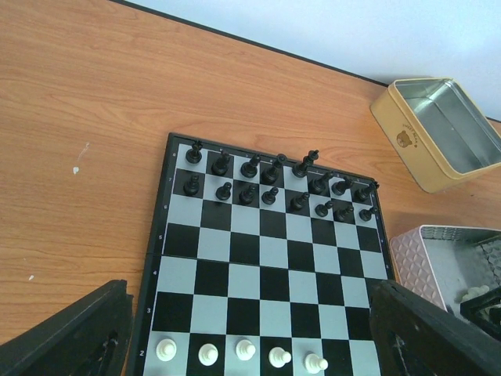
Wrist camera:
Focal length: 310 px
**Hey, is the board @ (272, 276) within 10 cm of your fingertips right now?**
No.

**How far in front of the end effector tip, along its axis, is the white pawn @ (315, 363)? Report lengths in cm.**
11.2 cm.

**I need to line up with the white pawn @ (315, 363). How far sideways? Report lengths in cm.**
5.9 cm to the right.

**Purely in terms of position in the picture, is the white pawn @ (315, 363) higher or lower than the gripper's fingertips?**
Lower.

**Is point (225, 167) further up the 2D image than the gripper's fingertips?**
Yes.

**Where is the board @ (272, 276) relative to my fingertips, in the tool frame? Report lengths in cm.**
2.0 cm to the right, 13.5 cm down, 16.9 cm forward.

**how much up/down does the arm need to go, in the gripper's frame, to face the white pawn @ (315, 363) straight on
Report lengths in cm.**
18.7 cm down.

